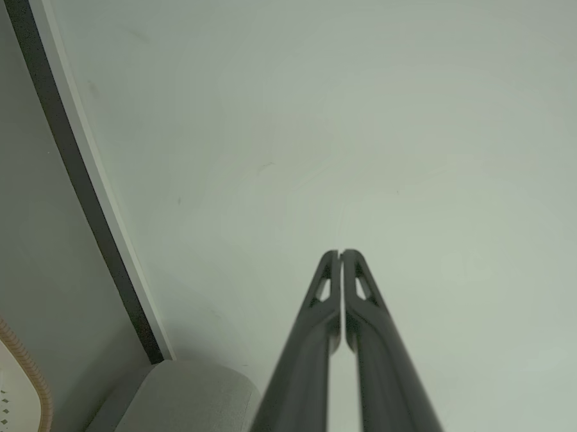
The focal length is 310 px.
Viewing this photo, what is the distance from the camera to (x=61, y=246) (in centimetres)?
62.8

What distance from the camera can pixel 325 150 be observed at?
0.55m

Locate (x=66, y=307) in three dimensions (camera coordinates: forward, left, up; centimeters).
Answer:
(63.3, 41.7, -17.5)

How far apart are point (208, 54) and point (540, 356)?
1000 millimetres

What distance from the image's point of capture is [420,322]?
27.58 inches

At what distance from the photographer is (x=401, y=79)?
1.592 ft

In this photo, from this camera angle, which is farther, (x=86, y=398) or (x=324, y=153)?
(x=86, y=398)

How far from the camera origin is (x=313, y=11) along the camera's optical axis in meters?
0.47

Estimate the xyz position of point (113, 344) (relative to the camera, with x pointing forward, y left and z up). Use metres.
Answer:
(0.752, 0.399, -0.296)

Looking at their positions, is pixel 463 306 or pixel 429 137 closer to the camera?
pixel 429 137

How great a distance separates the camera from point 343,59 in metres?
0.49

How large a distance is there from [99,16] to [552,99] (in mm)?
721

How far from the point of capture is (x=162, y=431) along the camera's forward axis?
56.7 centimetres

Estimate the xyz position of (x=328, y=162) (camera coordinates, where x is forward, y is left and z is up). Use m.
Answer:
(0.562, -0.073, 0.096)

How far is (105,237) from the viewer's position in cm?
70.4

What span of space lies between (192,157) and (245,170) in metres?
0.10

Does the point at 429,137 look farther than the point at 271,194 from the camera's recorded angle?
No

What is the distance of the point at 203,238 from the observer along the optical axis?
2.212ft

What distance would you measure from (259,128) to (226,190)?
13.6 centimetres

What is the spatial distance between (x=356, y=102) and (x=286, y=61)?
12.4 centimetres

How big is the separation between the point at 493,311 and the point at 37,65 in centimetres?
100.1
